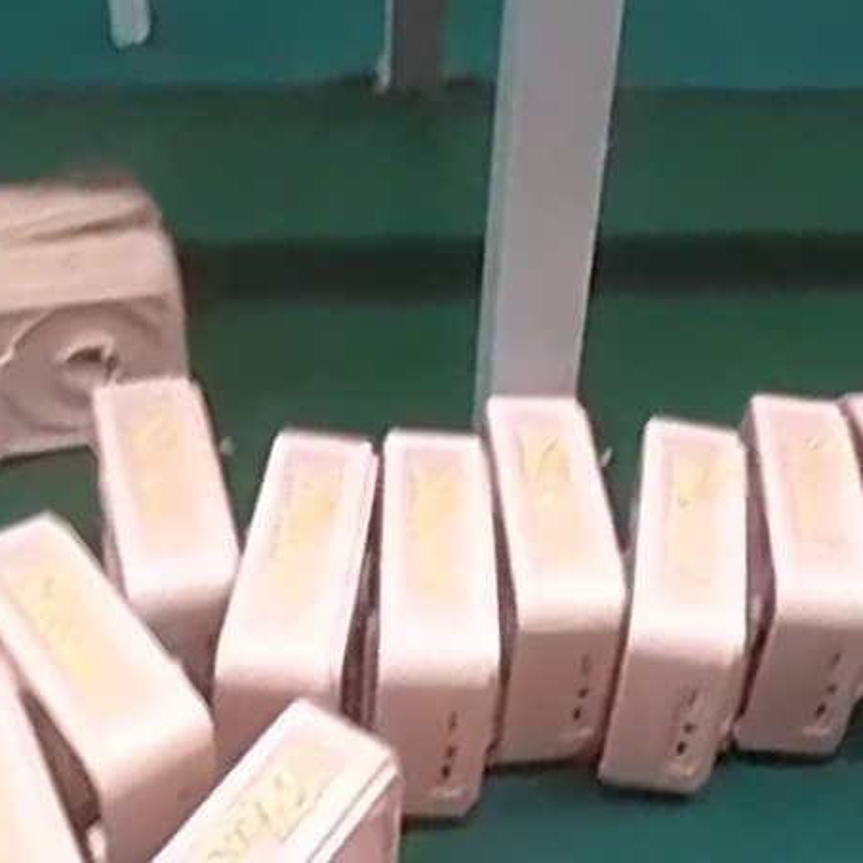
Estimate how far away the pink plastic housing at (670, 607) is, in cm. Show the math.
Endpoints: (710, 425), (660, 790)
Actual size ≈ 15.0 cm
Size in the image = sqrt((710 - 660)^2 + (790 - 425)^2) = 368 px
Focal length ≈ 1510 px
Distance from the camera = focal length * actual size / size in the image = 1510 * 15.0 / 368 = 61.5 cm
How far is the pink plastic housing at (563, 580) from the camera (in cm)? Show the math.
Endpoints: (551, 397), (563, 758)
Actual size ≈ 14.7 cm
Size in the image = sqrt((563 - 551)^2 + (758 - 397)^2) = 361 px
Distance from the camera = focal length * actual size / size in the image = 1510 * 14.7 / 361 = 61.5 cm
